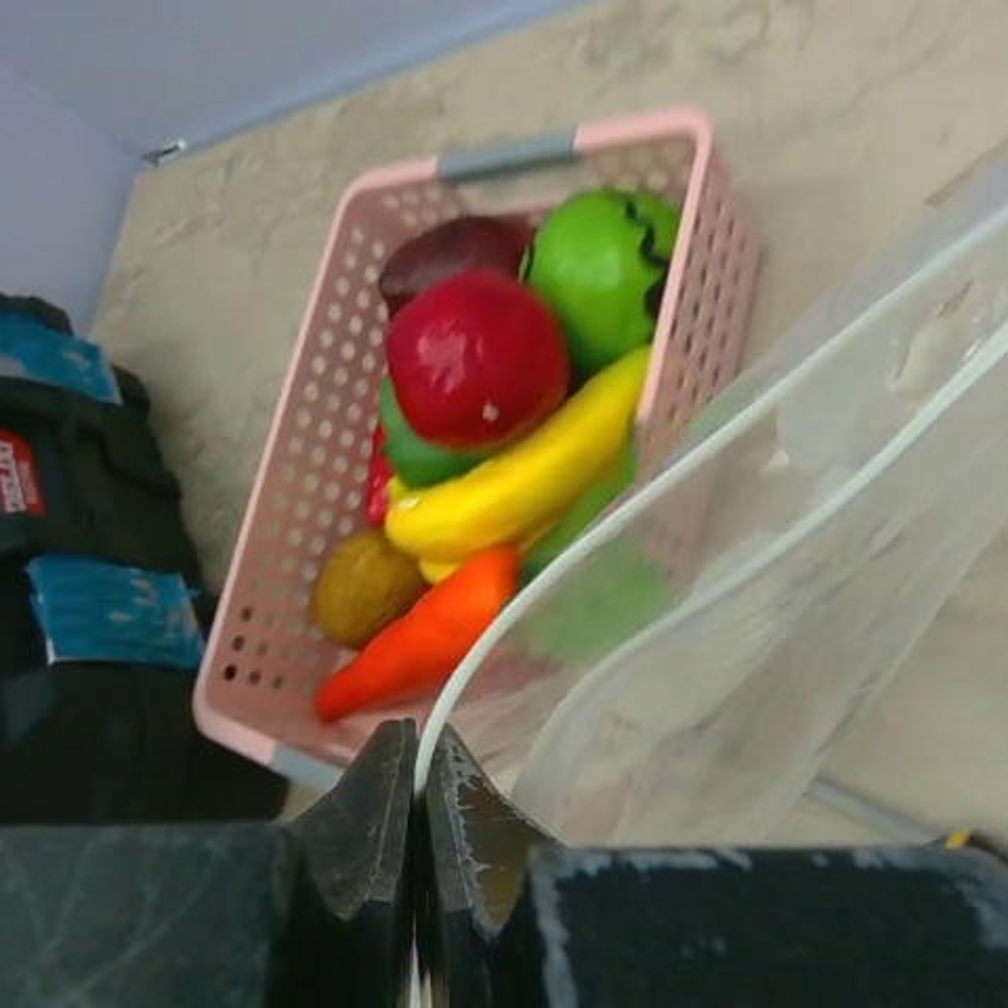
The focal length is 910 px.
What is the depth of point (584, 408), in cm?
36.8
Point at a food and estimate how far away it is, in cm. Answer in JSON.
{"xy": [473, 345], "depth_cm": 34.5}
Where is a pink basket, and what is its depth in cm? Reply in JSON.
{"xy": [647, 152], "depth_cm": 37.3}
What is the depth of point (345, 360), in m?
0.489
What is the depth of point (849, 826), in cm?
32.8
